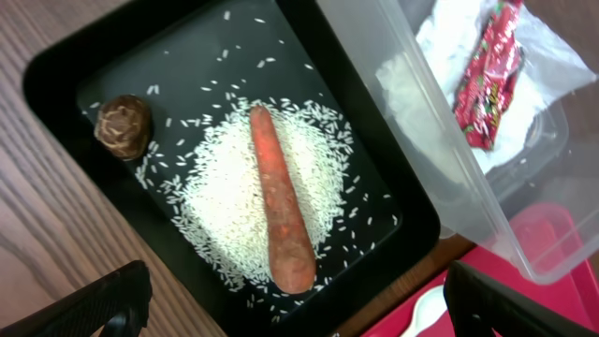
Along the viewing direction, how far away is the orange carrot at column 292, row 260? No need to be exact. 9 inches
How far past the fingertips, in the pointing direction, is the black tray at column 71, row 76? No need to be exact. 5 inches
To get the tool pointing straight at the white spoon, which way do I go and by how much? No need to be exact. 5 inches to the right / 7 inches down
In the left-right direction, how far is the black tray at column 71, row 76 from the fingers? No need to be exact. 6 inches to the left
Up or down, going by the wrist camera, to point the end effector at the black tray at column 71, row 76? up
